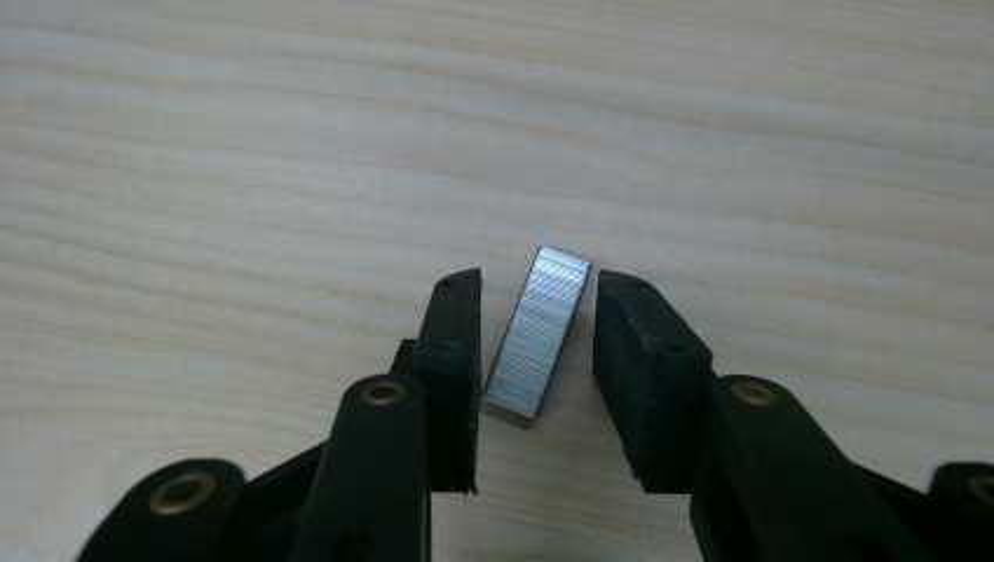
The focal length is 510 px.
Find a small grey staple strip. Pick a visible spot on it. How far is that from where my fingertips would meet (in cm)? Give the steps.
Where the fingertips would meet: pixel (536, 310), depth ~ 11.2 cm
Small grey staple strip: pixel (526, 359), depth ~ 11.0 cm
Forward = object depth - fingertip depth = 11.0 - 11.2 = -0.2 cm
Right of the fingertips ~ -0.2 cm
Down from the fingertips ~ 1.1 cm
Total distance = sqrt(forward**2 + right**2 + down**2) = sqrt((-0.2)**2 + (-0.2)**2 + 1.1**2) = 1.1 cm
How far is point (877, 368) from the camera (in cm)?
11.4
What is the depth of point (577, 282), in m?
0.114
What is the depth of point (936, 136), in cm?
12.7
